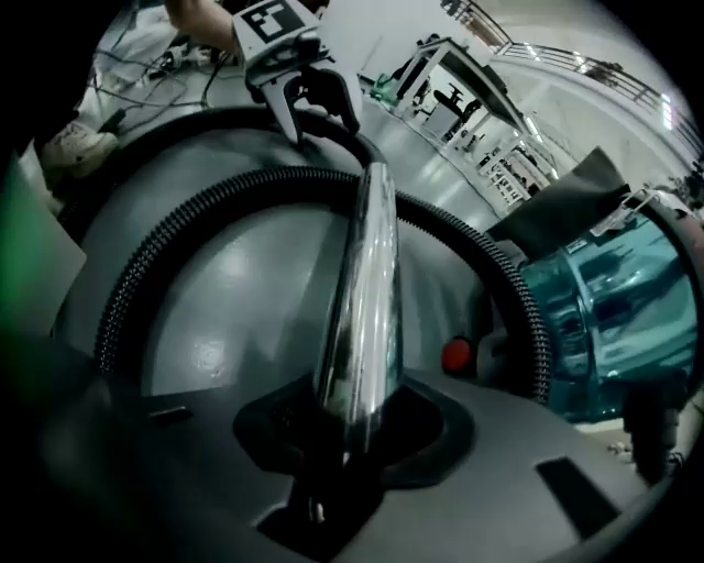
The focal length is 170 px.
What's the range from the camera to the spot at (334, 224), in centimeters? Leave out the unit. 18.9
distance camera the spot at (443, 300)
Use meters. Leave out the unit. 0.224
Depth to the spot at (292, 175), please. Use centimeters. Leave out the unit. 15.6
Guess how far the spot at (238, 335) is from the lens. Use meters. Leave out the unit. 0.107
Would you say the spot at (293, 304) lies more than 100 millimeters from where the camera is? Yes
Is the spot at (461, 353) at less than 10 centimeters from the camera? No
